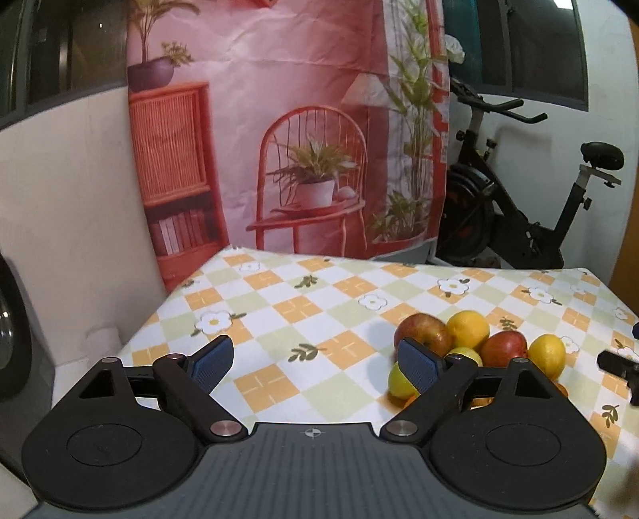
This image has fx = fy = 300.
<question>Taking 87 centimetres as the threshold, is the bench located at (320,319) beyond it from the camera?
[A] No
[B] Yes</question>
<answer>[A]</answer>
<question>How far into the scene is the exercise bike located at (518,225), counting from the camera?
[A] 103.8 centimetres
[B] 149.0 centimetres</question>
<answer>[A]</answer>
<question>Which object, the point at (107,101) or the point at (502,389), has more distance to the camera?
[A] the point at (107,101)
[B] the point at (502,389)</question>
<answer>[A]</answer>
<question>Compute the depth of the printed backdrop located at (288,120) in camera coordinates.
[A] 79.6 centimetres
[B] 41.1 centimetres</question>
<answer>[A]</answer>
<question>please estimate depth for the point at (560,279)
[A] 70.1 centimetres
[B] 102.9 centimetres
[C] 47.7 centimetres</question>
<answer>[C]</answer>
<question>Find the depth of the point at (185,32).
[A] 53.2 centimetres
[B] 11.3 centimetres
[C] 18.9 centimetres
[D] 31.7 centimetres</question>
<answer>[A]</answer>
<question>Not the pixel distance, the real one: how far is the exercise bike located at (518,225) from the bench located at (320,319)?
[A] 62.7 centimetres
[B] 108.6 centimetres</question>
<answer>[B]</answer>
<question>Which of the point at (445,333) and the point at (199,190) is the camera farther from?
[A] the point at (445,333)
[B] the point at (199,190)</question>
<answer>[B]</answer>
